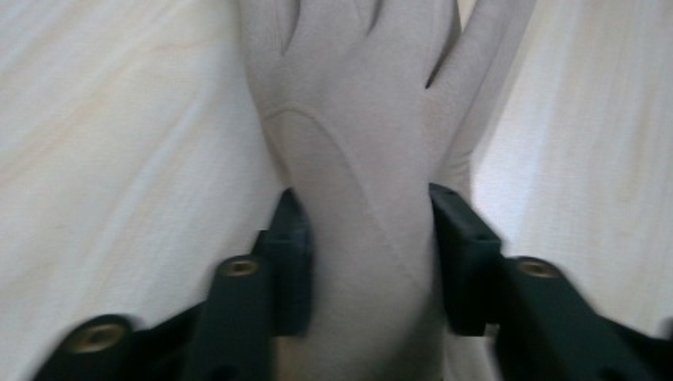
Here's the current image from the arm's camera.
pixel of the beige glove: (357, 159)
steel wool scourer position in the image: not in this picture
